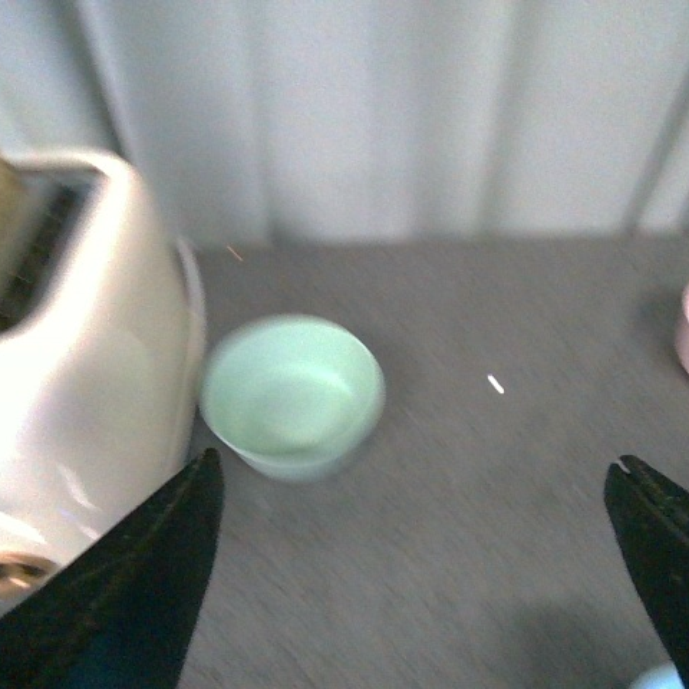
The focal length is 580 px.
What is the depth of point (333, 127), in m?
0.489
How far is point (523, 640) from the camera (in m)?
0.315
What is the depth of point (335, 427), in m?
0.384
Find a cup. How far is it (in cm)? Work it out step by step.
Location: (294, 388)
Opposite edges: (222, 342), (359, 442)
Size in pixels = √((359 - 222)² + (442 - 342)²) = 170 px
True size ≈ 11.7 cm
Depth = focal length · true size / size in pixels = 580 · 11.7 / 170 = 39.9 cm
